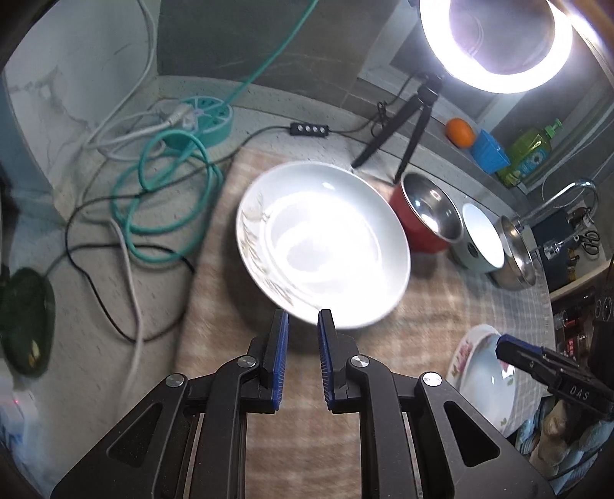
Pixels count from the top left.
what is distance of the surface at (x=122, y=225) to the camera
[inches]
8.1 in

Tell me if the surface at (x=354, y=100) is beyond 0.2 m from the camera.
yes

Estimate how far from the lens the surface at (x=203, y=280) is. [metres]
0.185 m

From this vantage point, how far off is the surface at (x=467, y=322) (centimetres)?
26.7 cm

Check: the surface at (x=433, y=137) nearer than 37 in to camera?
yes

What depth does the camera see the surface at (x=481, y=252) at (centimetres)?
24.6 cm

